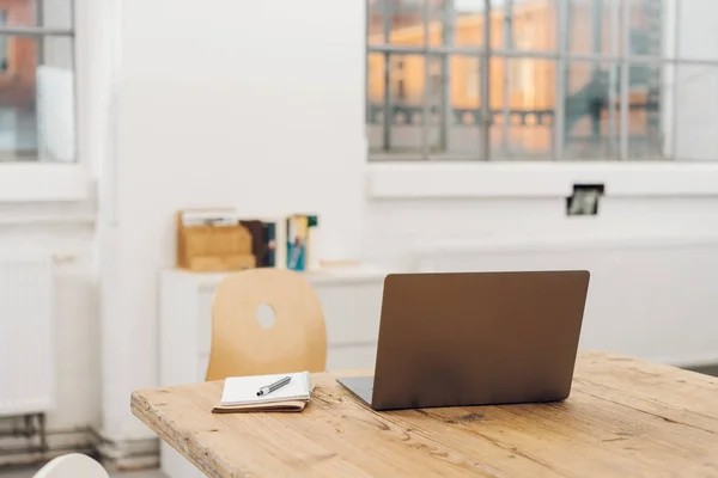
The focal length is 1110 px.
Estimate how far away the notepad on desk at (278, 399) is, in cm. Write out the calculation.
Edges: (222, 393), (312, 391)
Real size across the line of sight ≈ 18.0 cm
Size in the image = sqrt((312 - 222)^2 + (393 - 391)^2) = 90 px
Distance = focal length * real size / size in the image = 1110 * 18.0 / 90 = 222.0 cm
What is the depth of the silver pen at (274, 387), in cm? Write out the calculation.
Edges: (256, 394), (291, 378)
Real size across the line of sight ≈ 8.0 cm
Size in the image = sqrt((291 - 256)^2 + (394 - 378)^2) = 38 px
Distance = focal length * real size / size in the image = 1110 * 8.0 / 38 = 233.7 cm
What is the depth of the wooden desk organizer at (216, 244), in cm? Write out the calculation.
Edges: (176, 240), (252, 240)
Real size across the line of sight ≈ 29.9 cm
Size in the image = 252 - 176 = 76 px
Distance = focal length * real size / size in the image = 1110 * 29.9 / 76 = 436.7 cm
